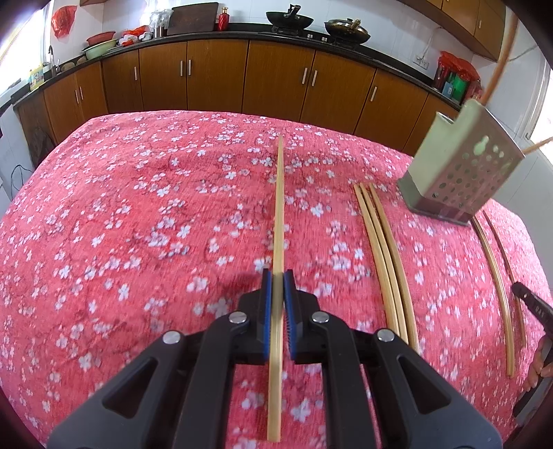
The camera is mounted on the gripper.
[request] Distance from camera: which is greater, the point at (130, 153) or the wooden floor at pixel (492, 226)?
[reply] I can't see the wooden floor here.
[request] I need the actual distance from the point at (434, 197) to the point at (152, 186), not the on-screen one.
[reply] about 28.4 cm
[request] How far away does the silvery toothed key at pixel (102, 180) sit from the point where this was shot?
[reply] No silvery toothed key in view, so I can't say.
